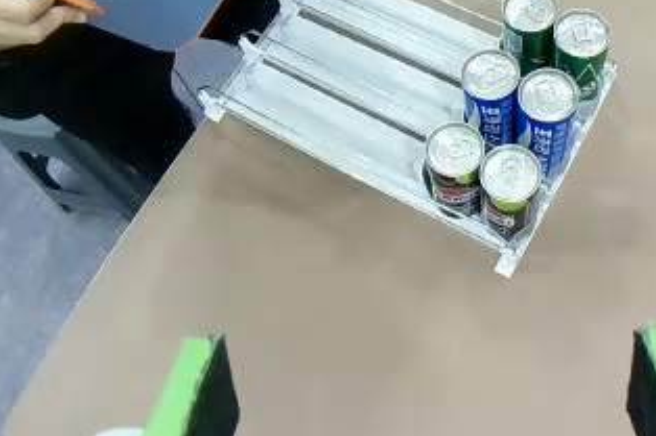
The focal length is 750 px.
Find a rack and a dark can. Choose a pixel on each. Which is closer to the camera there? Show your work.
Rack: at (349, 76), depth ≈ 81.7 cm
Dark can: at (510, 170), depth ≈ 62.3 cm
Depths: 62.3 < 81.7
Closer: dark can
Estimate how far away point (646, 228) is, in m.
0.718
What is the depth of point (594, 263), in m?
0.706
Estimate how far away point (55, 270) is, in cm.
167.4
